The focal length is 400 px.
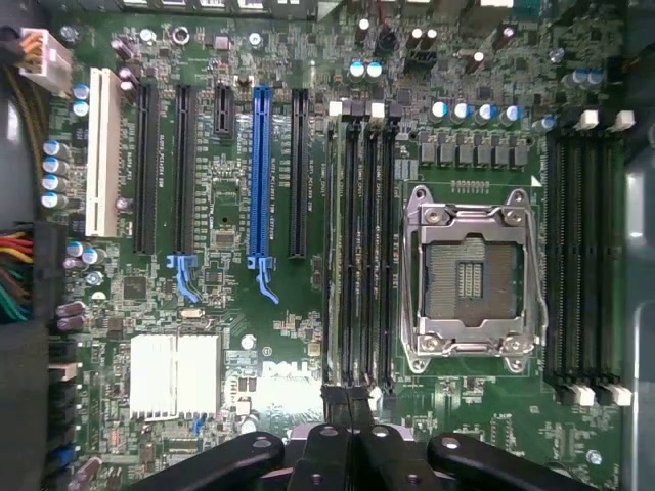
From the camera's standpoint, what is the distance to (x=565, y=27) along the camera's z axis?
23.1 cm

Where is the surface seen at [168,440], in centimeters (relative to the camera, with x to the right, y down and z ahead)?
(-8.6, 10.3, 21.6)

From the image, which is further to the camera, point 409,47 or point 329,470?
point 409,47

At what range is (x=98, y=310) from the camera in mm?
216

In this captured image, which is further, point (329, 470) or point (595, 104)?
point (595, 104)

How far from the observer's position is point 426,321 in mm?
220

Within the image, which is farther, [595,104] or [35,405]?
[595,104]

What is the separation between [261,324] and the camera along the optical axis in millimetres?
219

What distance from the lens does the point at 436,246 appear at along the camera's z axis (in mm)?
222

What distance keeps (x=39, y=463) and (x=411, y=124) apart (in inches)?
9.99

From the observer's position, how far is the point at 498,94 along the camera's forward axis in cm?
22.8

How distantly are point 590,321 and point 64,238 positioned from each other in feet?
0.955

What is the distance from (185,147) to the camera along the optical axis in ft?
0.707

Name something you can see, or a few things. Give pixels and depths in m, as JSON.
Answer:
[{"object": "socket", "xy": [473, 276], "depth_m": 0.223}, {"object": "pale green strip", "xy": [337, 246], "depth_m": 0.221}]

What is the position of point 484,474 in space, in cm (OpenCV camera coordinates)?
(3.4, 4.8, 8.5)

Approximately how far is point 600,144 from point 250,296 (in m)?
0.214

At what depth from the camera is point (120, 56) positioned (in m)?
0.214

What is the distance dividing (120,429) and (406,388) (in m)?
0.157
